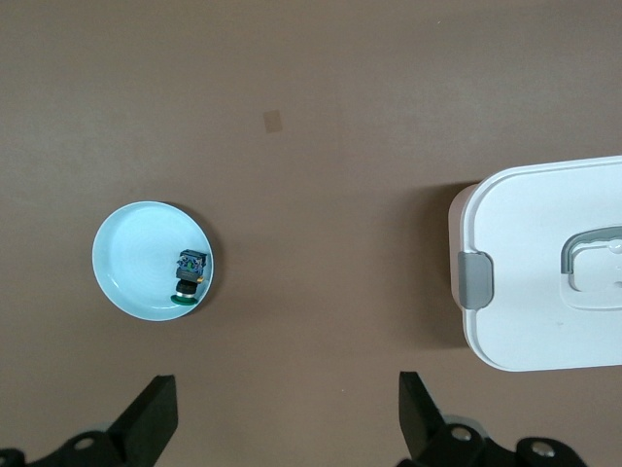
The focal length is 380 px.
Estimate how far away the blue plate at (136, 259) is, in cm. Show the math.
Actual span ≈ 18.9 cm
Edges: (108, 216), (198, 306)
Span in the image = √((198 - 108)² + (306 - 216)²) = 127 px
Distance from the camera = focal length · actual span / span in the image = 380 · 18.9 / 127 = 56.6 cm
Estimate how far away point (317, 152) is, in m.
0.547
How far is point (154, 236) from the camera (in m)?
0.575
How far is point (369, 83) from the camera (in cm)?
52.8
